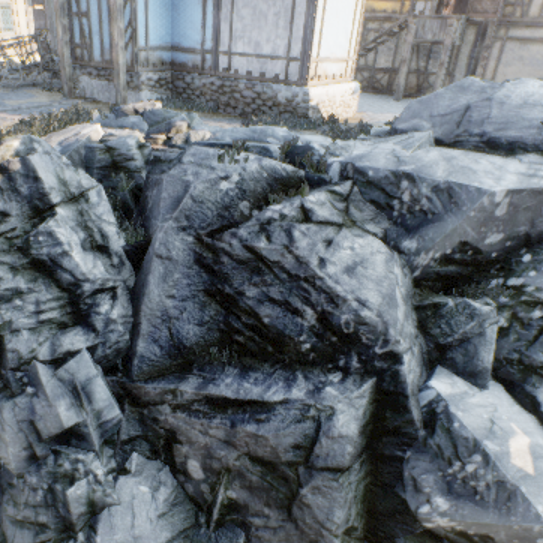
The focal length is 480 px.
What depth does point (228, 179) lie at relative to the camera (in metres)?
8.90

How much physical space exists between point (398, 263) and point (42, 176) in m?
6.61

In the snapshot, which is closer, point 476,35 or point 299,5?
point 299,5

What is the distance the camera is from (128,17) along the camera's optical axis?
13.9m

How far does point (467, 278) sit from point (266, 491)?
19.6ft

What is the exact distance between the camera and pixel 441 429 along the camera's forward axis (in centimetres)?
899

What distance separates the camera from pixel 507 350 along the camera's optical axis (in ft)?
35.8

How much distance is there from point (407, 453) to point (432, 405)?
1.04 m

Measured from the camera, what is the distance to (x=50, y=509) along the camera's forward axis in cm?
770

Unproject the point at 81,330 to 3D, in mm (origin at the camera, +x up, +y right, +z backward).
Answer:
(-1037, -3313, -7961)

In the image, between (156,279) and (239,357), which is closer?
(156,279)

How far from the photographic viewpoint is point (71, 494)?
7573 mm

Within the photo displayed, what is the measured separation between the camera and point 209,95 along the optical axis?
49.0 ft

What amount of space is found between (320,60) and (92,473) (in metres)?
11.7

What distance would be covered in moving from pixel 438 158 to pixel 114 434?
8218mm

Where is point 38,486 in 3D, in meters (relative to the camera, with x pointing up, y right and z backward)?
(-3.66, -3.97, -7.61)

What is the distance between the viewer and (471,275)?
10589 millimetres

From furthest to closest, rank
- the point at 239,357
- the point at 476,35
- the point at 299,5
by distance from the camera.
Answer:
the point at 476,35 > the point at 299,5 > the point at 239,357

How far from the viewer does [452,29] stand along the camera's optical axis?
1859cm

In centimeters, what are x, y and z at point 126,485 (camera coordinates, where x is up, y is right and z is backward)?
(-389, -265, -833)

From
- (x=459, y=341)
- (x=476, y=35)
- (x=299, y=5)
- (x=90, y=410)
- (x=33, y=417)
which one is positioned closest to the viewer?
(x=33, y=417)

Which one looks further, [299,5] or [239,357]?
[299,5]

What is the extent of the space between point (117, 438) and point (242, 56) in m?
11.0
